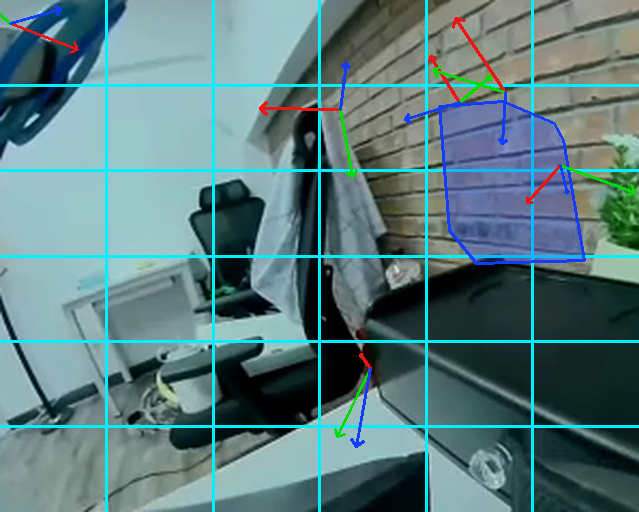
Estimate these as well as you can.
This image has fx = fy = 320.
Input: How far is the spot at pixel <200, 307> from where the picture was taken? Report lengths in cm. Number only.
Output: 129
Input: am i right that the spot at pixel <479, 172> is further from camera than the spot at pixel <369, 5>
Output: no
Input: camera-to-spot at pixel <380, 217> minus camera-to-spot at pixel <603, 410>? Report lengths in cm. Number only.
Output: 89
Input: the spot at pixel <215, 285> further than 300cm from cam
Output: no
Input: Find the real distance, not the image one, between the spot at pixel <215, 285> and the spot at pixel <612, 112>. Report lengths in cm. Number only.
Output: 241
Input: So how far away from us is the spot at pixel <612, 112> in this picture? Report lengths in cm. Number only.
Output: 29
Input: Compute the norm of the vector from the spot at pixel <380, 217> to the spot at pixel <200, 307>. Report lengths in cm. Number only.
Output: 78
